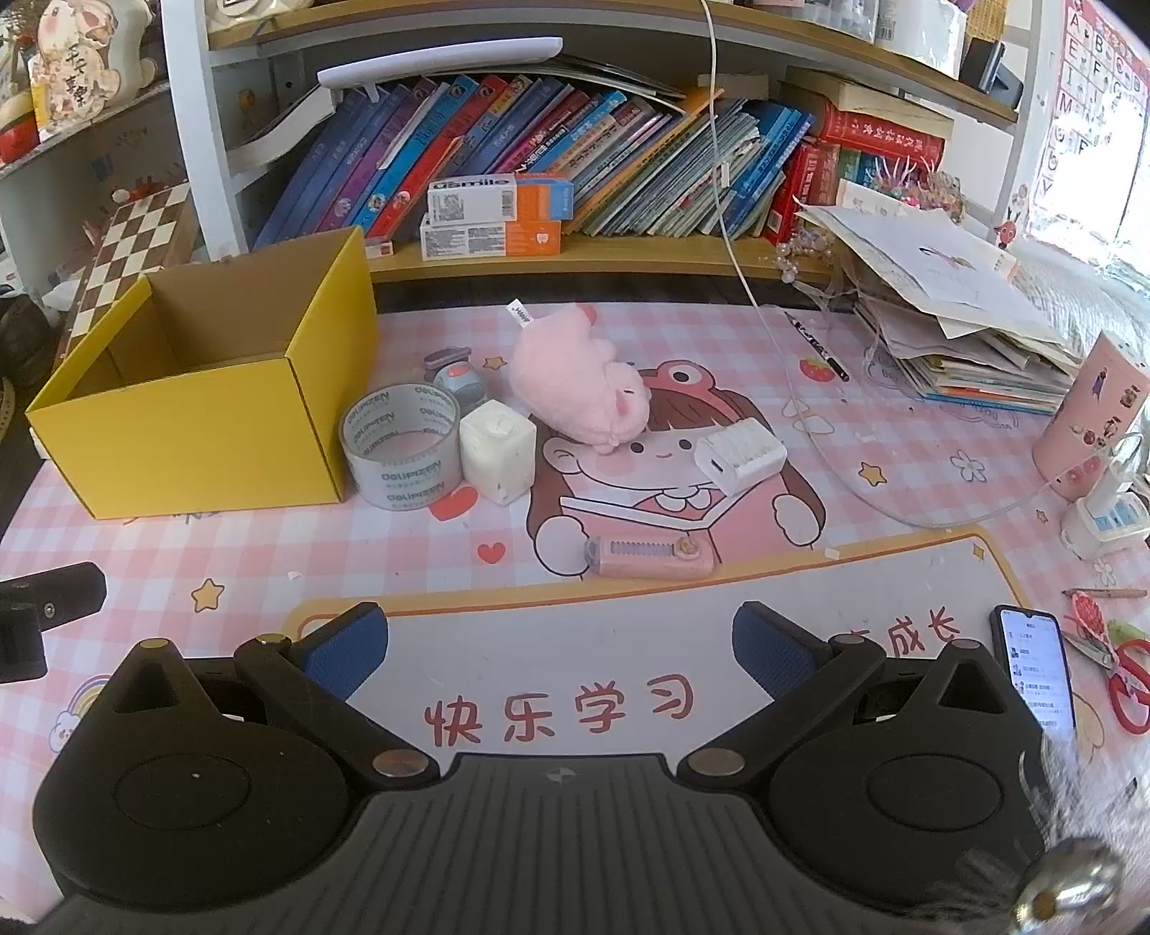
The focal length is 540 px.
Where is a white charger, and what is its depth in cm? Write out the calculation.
Position in the image: (741, 454)
Edges: (722, 427), (758, 482)
Size in the image = sqrt((758 - 722)**2 + (482 - 427)**2) = 66 px
Physical size ~ 4.6 cm
Distance = focal length * physical size / size in the image = 540 * 4.6 / 66 = 37.6 cm
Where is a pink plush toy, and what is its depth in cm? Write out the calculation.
Position in the image: (583, 385)
Edges: (530, 323), (622, 445)
Size in the image = sqrt((622 - 530)**2 + (445 - 323)**2) = 153 px
Physical size ~ 10.7 cm
Distance = focal length * physical size / size in the image = 540 * 10.7 / 153 = 37.8 cm
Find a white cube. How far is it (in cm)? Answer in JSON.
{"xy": [498, 450], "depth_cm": 31.6}
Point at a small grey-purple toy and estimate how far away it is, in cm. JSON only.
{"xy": [457, 378], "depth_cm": 37.6}
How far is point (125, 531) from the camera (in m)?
0.314
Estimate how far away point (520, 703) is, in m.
0.255
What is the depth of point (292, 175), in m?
0.492
